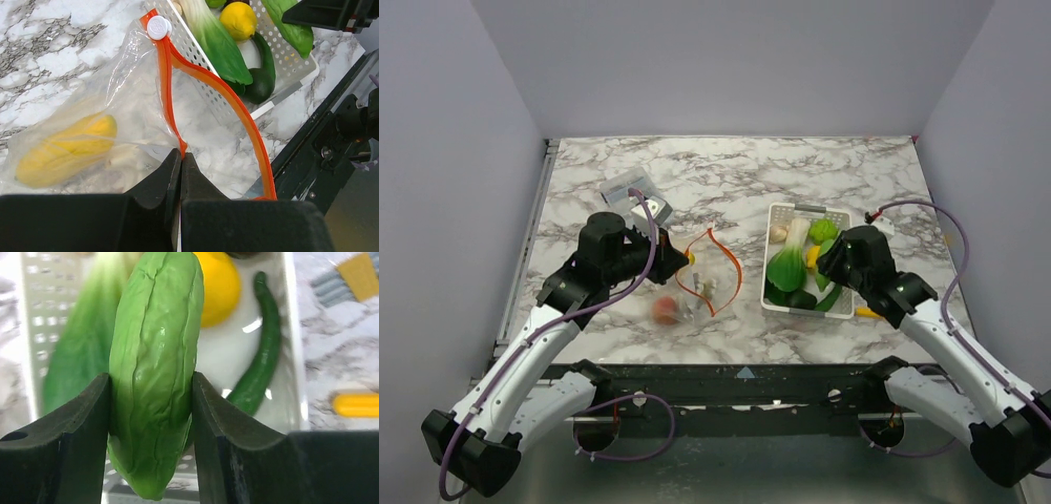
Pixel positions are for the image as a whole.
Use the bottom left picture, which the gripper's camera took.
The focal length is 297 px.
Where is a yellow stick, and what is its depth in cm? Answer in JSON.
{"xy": [371, 403], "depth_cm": 21.8}
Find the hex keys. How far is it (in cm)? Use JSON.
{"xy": [356, 275], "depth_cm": 22.5}
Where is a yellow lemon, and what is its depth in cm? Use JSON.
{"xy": [220, 283], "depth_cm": 21.2}
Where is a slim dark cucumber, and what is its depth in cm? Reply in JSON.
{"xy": [261, 347], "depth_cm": 23.6}
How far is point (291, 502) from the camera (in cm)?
3.5
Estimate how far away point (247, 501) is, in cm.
5.2
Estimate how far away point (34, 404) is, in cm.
24.2
